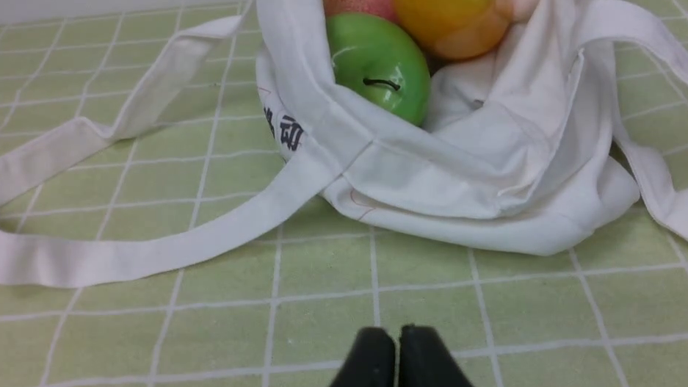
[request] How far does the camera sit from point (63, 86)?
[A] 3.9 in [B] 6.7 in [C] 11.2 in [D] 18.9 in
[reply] [D]
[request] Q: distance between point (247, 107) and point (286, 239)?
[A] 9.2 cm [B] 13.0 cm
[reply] [B]
